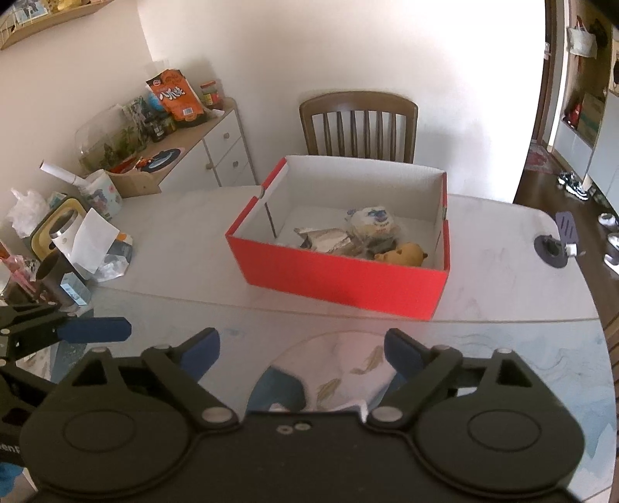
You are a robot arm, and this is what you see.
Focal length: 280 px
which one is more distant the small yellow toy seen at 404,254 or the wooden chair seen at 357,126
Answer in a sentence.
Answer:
The wooden chair lies farther out.
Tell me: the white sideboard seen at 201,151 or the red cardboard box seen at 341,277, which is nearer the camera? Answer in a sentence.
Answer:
The red cardboard box is closer to the camera.
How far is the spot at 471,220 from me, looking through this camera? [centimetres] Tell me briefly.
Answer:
46.7 centimetres from the camera.
